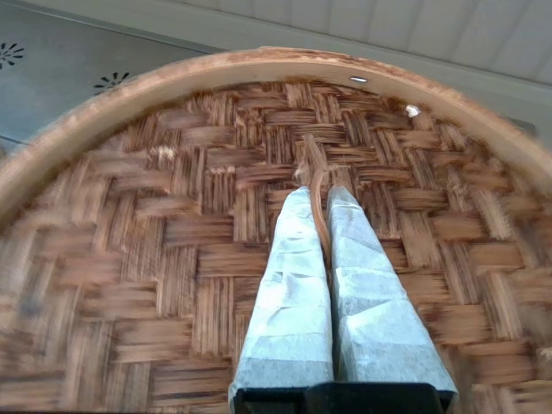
**Question:** For this image, is the point at (188, 215) less than 10 inches away from the camera? (Y/N)
**Answer:** Y

**Question:** Tell me the distance from the camera to the point at (64, 301). No need to be exact.
**Answer:** approximately 6 inches

**Question:** I'd like to know which is nearer the camera: the point at (145, 343) or the point at (44, 248).
**Answer:** the point at (145, 343)

**Question:** At what distance from the camera does the point at (48, 326) appear? No need to be exact.
**Answer:** approximately 6 inches

**Question:** I'd like to know the distance between the point at (134, 286) and the point at (145, 343). No need to be exact.
**Answer:** approximately 1 inch

**Question:** Please report the distance between the lens and the point at (72, 323). No need to be exact.
**Answer:** approximately 6 inches

